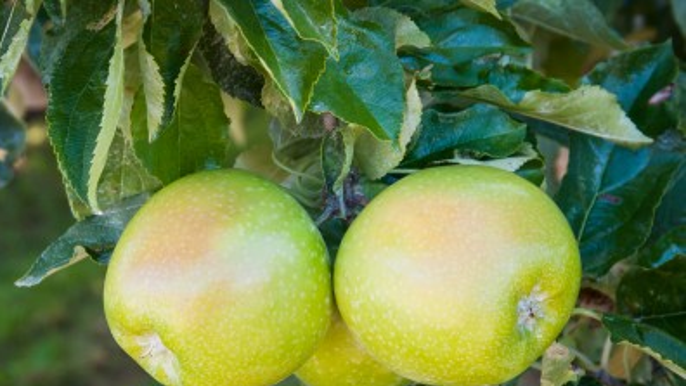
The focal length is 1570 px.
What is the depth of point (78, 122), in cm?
48.1
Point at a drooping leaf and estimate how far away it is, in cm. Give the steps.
Position in the image: (570, 111)
Edges: (461, 92), (650, 141)
Span in the image = √((650 − 461)² + (141 − 92)²) = 195 px
Physical span ≈ 6.5 cm
Depth = focal length × physical span ÷ span in the image = 1570 × 6.5 ÷ 195 = 52.3 cm
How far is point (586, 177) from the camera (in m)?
0.577
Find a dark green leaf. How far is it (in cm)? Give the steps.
Position in the image: (84, 241)
Edges: (16, 284), (146, 199)
Span in the image = √((146 − 16)² + (284 − 199)²) = 155 px
Physical span ≈ 5.1 cm
Depth = focal length × physical span ÷ span in the image = 1570 × 5.1 ÷ 155 = 51.7 cm
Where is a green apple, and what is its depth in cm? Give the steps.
Position in the image: (458, 276)
Edges: (336, 295), (579, 257)
Span in the image = √((579 − 336)² + (295 − 257)²) = 246 px
Physical span ≈ 7.4 cm
Depth = focal length × physical span ÷ span in the image = 1570 × 7.4 ÷ 246 = 47.2 cm
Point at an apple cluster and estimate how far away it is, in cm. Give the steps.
Position in the image: (357, 312)
Edges: (104, 295), (579, 274)
Span in the image = √((579 − 104)² + (295 − 274)²) = 475 px
Physical span ≈ 14.4 cm
Depth = focal length × physical span ÷ span in the image = 1570 × 14.4 ÷ 475 = 47.6 cm
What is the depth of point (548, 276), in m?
0.475
